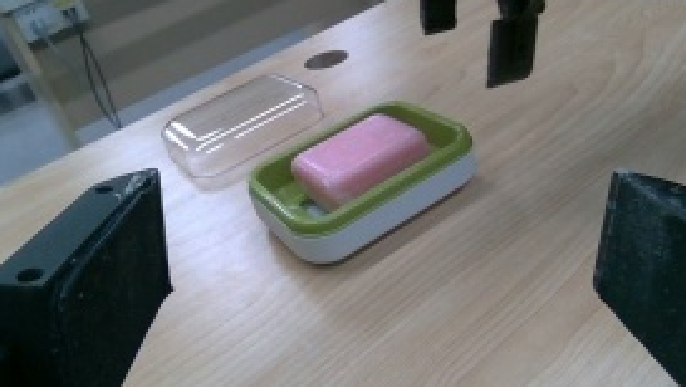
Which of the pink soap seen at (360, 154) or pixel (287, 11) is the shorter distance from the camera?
Looks like the pink soap seen at (360, 154).

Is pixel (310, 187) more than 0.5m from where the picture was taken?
no

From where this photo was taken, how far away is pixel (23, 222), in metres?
That's 0.451m.

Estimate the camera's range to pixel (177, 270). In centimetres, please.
I'd estimate 35.0cm.

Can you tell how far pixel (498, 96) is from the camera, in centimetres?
Close to 43.7cm.

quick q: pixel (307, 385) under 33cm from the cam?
yes

